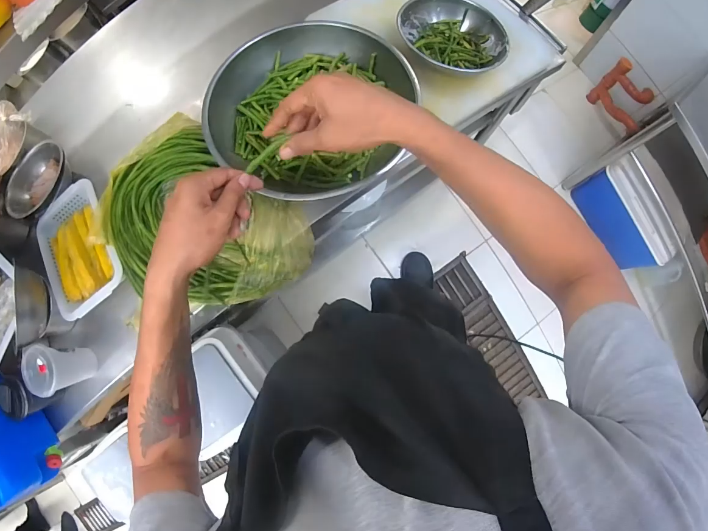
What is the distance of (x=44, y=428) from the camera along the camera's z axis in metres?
0.513

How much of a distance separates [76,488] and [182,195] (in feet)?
6.864

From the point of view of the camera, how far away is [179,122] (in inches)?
23.31

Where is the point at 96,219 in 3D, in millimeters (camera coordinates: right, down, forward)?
(-427, -91, 515)

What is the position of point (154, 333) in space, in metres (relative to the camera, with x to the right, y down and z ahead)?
(-0.184, 0.060, 0.305)

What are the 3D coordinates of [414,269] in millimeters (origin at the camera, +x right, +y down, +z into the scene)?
(221, 12, 1353)

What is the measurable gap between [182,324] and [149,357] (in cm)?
4.6

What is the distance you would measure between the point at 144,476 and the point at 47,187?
62.4 centimetres

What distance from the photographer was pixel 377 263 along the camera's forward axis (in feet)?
4.644

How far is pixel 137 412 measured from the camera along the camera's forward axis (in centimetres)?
31.4

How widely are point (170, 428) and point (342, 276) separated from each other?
44.12 inches

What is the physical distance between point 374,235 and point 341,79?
1.100m

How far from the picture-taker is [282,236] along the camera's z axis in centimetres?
55.8

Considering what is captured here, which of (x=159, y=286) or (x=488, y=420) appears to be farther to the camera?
(x=159, y=286)

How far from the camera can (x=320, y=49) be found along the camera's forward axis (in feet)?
1.811

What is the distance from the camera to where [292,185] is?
1.848ft

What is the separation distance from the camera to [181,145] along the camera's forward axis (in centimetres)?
56.5

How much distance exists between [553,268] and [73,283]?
2.259 feet

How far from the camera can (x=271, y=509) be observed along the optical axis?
21.5 centimetres
